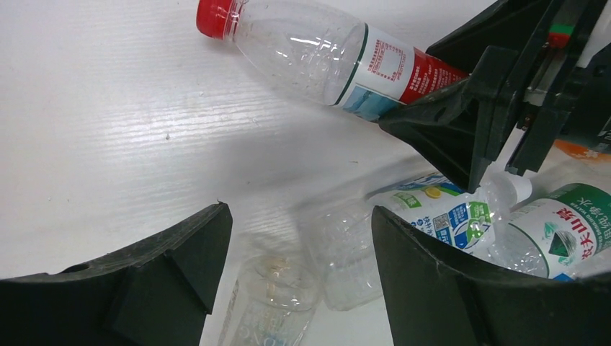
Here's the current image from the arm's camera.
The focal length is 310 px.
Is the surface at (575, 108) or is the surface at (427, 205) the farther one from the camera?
surface at (427, 205)
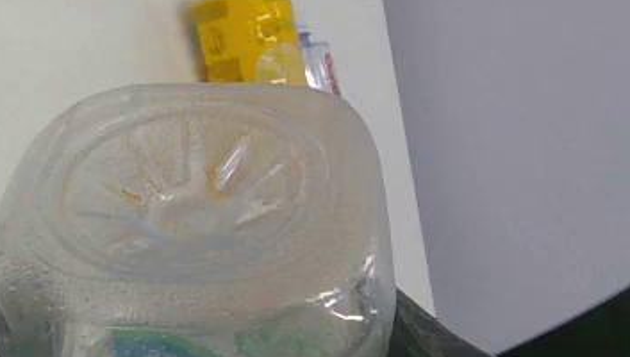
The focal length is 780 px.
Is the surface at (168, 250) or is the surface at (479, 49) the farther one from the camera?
surface at (479, 49)
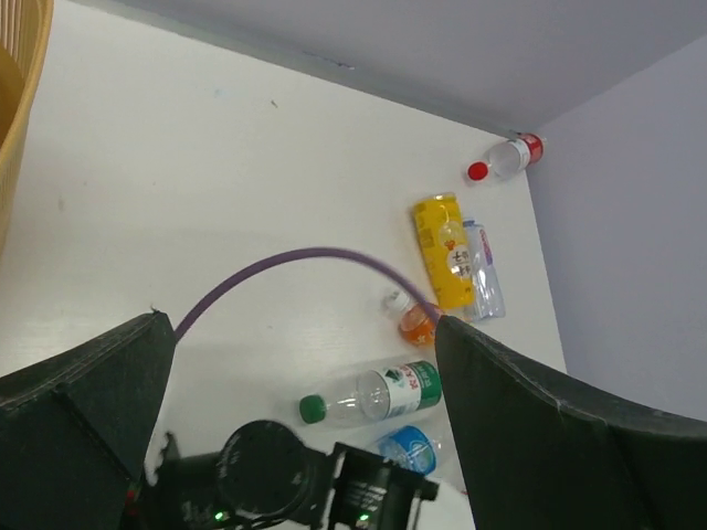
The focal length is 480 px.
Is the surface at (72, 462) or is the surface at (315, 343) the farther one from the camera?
surface at (315, 343)
